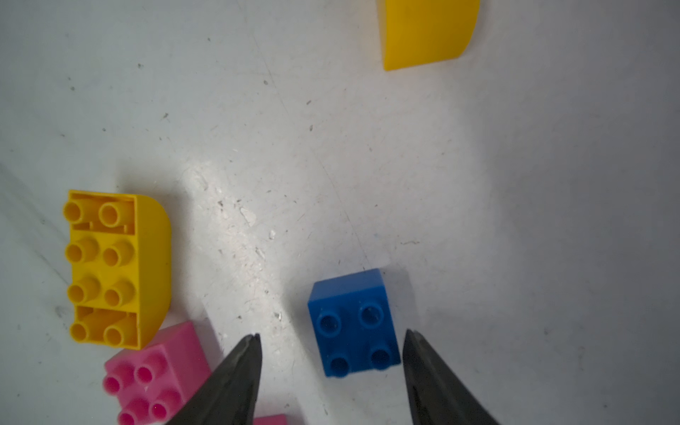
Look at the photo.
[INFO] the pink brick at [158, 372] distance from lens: 10 centimeters
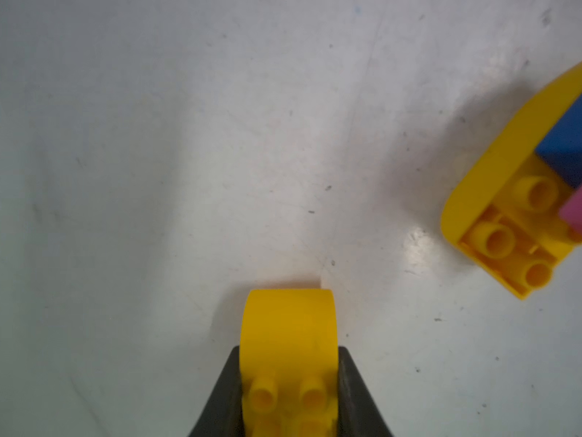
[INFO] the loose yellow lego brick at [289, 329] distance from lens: 7 centimeters
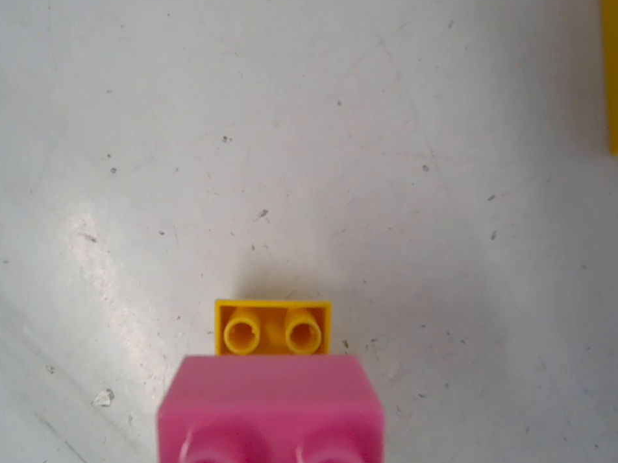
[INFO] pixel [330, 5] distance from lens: 13 centimeters
